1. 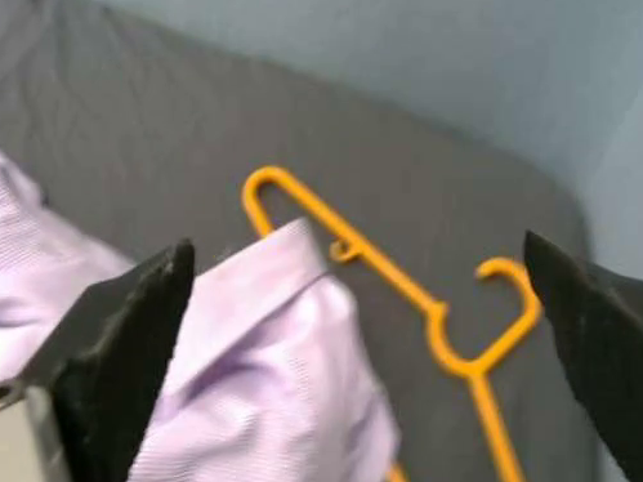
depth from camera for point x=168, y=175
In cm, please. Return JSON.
{"result_cm": 44.7}
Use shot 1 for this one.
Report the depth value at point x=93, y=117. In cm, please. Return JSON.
{"result_cm": 49.6}
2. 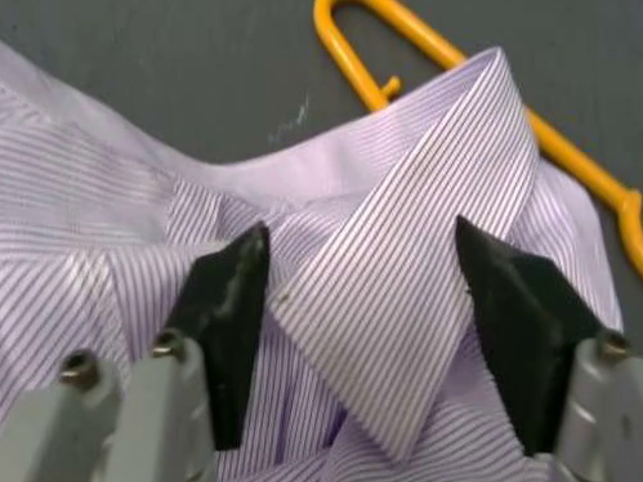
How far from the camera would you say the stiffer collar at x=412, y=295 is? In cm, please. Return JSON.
{"result_cm": 14.1}
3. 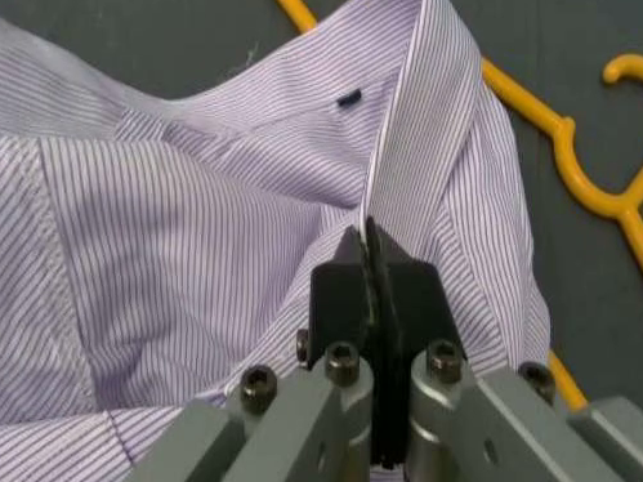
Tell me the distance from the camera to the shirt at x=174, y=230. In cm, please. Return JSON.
{"result_cm": 16.5}
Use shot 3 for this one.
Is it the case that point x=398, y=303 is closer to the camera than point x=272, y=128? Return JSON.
{"result": true}
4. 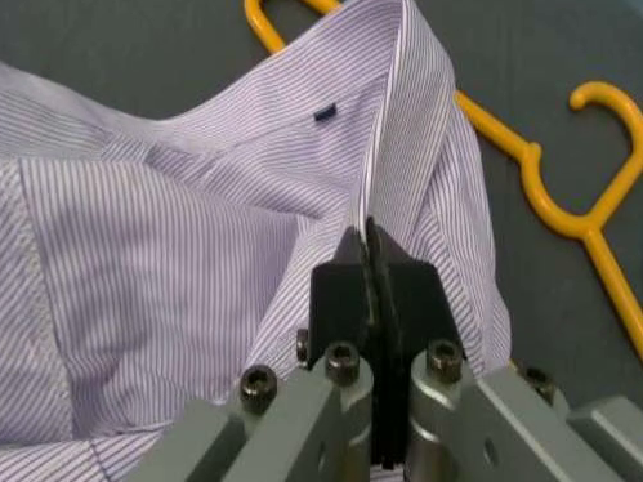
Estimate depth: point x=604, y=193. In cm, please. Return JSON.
{"result_cm": 27.4}
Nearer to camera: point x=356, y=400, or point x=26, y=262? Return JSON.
{"result": "point x=356, y=400"}
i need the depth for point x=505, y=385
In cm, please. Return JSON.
{"result_cm": 7.6}
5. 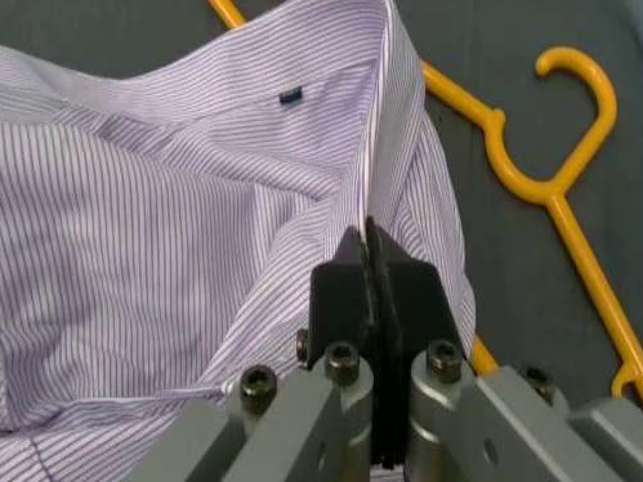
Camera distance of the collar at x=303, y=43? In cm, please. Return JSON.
{"result_cm": 20.3}
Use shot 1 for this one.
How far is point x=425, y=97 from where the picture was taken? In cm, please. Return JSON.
{"result_cm": 53.6}
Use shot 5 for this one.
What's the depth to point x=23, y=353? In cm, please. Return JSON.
{"result_cm": 16.1}
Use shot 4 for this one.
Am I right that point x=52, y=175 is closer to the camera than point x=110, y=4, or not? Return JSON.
{"result": true}
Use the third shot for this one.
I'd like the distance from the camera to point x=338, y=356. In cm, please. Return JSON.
{"result_cm": 9.3}
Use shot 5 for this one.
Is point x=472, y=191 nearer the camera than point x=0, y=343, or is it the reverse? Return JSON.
{"result": "point x=0, y=343"}
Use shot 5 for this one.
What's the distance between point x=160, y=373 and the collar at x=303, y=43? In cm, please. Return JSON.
{"result_cm": 13.0}
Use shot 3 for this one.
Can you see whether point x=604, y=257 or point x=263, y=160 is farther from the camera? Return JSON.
{"result": "point x=604, y=257"}
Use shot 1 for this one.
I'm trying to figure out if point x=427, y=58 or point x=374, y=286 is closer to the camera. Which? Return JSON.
{"result": "point x=374, y=286"}
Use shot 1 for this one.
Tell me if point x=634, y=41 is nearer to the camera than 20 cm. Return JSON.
{"result": false}
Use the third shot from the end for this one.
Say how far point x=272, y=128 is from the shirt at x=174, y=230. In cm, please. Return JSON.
{"result_cm": 6.6}
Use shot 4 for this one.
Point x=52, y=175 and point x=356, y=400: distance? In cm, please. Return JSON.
{"result_cm": 13.1}
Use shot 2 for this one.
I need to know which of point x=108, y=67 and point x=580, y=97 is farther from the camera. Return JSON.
{"result": "point x=580, y=97"}
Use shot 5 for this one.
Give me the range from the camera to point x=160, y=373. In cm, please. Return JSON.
{"result_cm": 17.4}
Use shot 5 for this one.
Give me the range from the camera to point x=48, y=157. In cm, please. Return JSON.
{"result_cm": 16.0}
